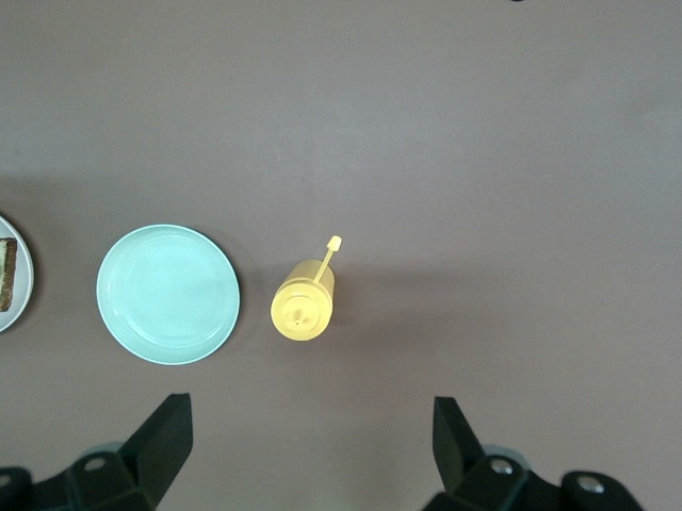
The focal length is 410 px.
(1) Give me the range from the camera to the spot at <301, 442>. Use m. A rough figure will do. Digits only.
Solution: 0.62
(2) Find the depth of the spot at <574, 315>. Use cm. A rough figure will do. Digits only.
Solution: 59
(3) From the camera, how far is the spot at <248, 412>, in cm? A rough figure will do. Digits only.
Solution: 61
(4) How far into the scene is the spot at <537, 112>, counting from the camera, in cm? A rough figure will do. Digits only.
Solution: 55
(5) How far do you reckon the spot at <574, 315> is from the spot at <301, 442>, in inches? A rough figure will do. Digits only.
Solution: 17
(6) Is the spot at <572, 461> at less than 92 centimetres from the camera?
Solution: yep
